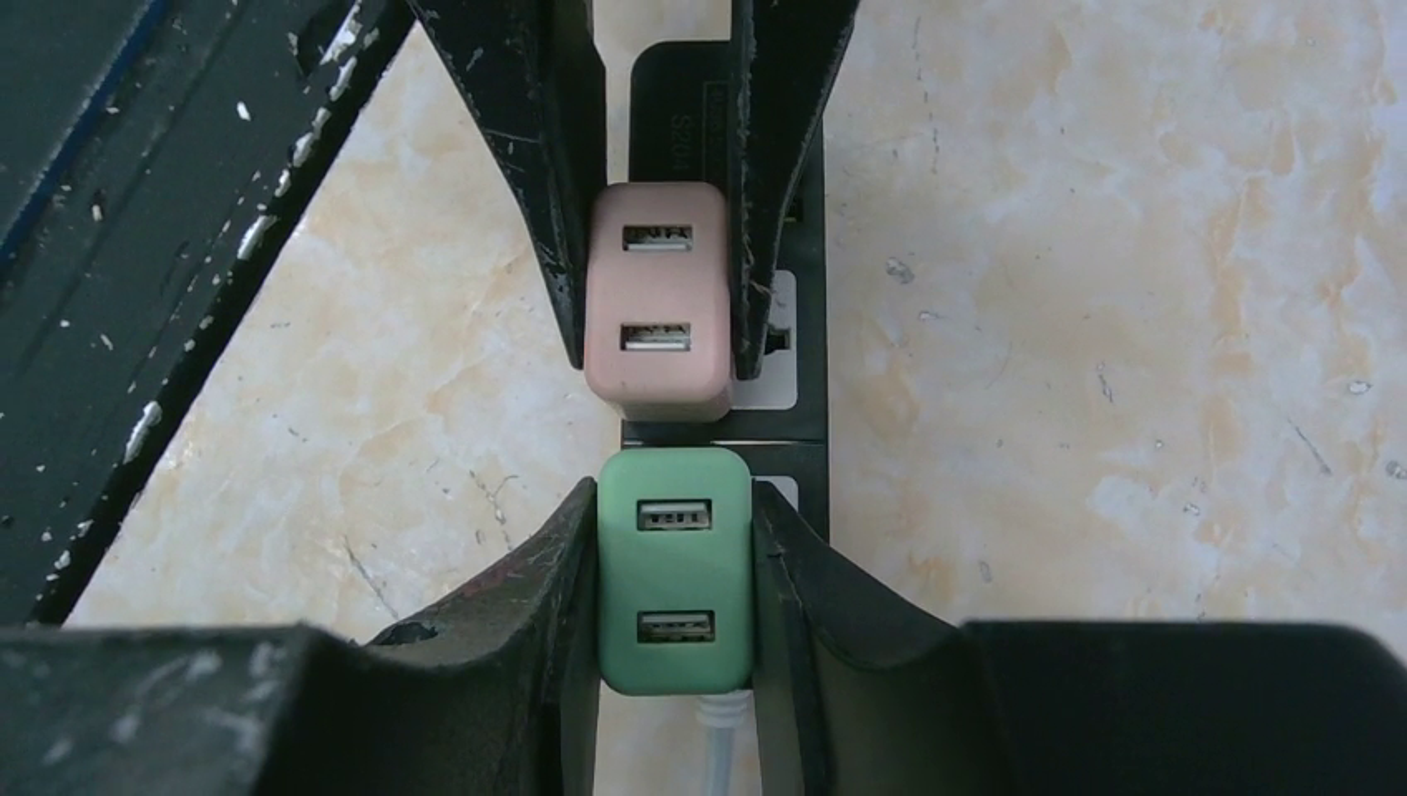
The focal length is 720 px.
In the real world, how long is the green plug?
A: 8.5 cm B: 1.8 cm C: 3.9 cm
C
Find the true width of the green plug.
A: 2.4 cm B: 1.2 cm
A
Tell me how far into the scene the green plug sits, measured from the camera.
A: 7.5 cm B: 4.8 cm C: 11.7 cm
C
